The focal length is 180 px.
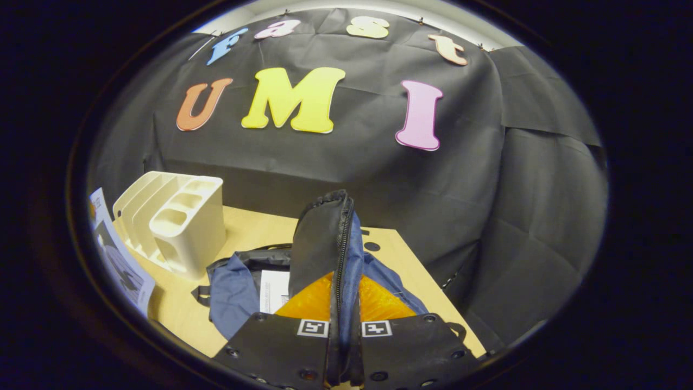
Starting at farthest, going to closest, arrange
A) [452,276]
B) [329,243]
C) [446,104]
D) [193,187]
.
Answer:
[452,276]
[446,104]
[193,187]
[329,243]

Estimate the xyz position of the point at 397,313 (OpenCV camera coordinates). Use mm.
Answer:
(29, 72, 74)

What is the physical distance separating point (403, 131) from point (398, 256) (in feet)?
1.518

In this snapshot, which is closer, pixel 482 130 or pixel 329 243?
pixel 329 243

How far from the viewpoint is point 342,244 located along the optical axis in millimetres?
137

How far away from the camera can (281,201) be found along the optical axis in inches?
24.82

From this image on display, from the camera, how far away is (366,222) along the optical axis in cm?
67.9

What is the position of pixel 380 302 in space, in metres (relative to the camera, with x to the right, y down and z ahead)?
(0.021, 0.073, 0.088)

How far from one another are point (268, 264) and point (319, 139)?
1.502ft

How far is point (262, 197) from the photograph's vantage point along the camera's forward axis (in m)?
0.625

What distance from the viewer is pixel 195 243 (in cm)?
23.7

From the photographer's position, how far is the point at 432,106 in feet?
1.674

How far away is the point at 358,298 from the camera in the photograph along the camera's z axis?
94 millimetres

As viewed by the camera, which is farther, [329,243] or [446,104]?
[446,104]

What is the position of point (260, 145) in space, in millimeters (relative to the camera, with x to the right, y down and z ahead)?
(-306, -210, 575)

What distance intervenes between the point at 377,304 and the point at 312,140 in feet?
1.908

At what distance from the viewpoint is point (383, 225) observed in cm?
68.4

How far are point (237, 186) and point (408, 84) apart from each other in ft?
2.528

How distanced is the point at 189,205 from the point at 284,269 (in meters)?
0.300

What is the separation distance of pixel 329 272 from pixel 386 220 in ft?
1.889

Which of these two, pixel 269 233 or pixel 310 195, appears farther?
pixel 310 195

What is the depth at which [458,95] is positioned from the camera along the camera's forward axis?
0.497 meters

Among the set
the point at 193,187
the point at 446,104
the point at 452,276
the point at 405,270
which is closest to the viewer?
the point at 193,187
